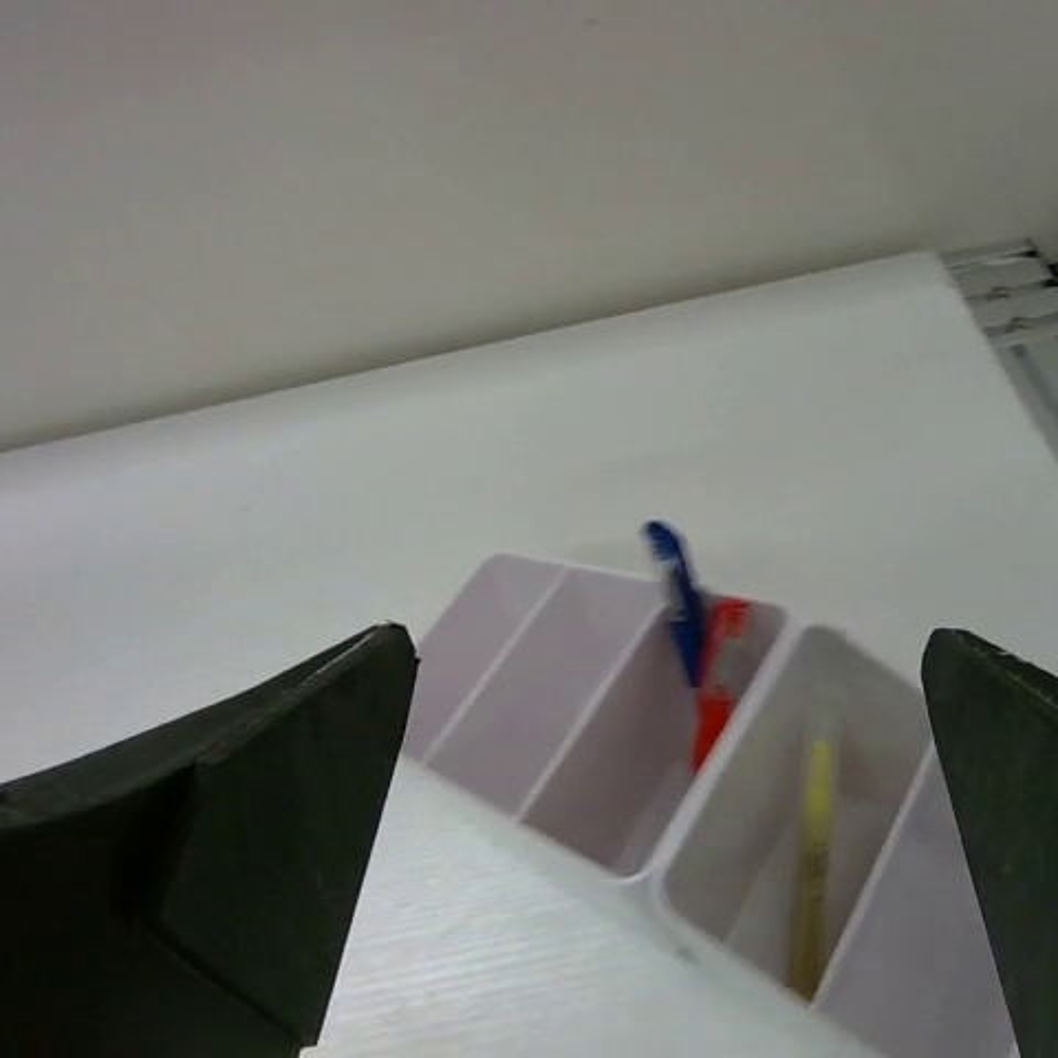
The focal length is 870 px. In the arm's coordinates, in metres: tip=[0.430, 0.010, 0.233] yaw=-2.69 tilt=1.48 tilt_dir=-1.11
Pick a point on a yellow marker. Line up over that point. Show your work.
Yellow marker: at (818, 770)
Where the gripper would land: (712, 830)
Gap right in the image ≈ 0.031 m
Gap up in the image ≈ 0.028 m
Image right, in the arm's axes = (cos(yaw), sin(yaw)) = (cos(-2.69), sin(-2.69)) = (-0.900, -0.436)
Image up, in the arm's axes = (-sin(yaw), cos(yaw)) = (0.436, -0.900)
Move = gap right · image right + gap up · image up = 0.031 · (-0.900, -0.436) + 0.028 · (0.436, -0.900) = (-0.016, -0.039) m
Target = tip + move = (0.430, 0.010) + (-0.016, -0.039) = (0.414, -0.029) m
Distance to move = √((-0.016)² + (-0.039)²) = 0.042 m
Lined up before moving (within 0.02 m)? 0.042 ≥ 0.02, so no
